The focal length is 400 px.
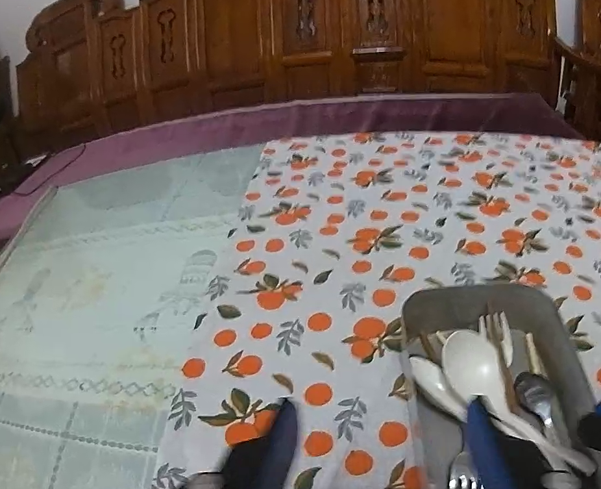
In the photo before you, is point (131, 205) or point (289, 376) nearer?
point (289, 376)

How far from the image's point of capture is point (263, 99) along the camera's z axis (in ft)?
4.20

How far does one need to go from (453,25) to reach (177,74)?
3.050ft

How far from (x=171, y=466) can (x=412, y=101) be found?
3.653ft

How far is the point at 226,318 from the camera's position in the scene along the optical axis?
37.8cm

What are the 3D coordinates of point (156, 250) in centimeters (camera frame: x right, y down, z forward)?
(-18.9, 0.3, 49.9)

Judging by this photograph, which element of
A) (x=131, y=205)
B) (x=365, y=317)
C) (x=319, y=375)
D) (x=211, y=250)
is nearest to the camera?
(x=319, y=375)

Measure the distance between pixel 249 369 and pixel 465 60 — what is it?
3.912 ft

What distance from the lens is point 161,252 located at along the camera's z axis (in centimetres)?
49.4

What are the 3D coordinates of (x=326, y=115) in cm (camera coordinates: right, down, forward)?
(6.2, -36.4, 108.5)

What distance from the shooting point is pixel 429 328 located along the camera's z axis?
1.018 feet

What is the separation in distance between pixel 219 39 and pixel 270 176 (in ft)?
2.98

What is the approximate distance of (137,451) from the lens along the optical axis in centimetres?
28.4

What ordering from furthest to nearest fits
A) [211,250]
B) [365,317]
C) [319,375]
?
[211,250] → [365,317] → [319,375]

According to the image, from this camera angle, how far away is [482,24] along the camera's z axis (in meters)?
1.05

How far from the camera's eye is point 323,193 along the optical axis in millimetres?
530

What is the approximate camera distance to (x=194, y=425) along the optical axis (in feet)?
0.96

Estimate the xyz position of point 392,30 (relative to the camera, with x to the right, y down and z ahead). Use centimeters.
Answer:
(25.5, -69.5, 112.4)

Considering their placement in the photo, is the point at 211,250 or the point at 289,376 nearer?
the point at 289,376

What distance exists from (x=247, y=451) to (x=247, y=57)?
1.34m

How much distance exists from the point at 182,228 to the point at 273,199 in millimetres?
129

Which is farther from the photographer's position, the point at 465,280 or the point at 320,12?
the point at 320,12

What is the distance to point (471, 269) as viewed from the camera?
1.229 ft
